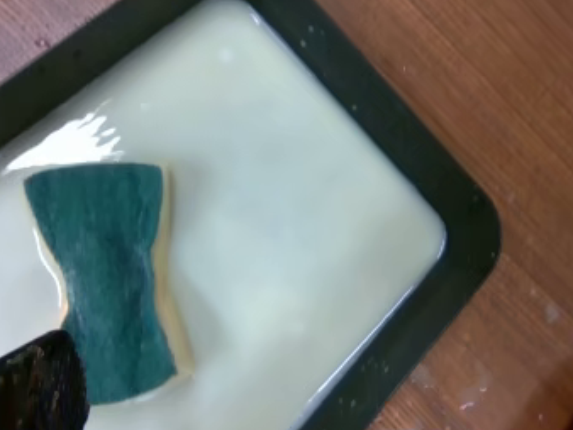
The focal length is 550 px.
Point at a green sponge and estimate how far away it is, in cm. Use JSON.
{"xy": [99, 203], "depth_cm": 20.3}
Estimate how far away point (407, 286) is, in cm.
27.1
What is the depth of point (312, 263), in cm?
25.8
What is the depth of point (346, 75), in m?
0.255
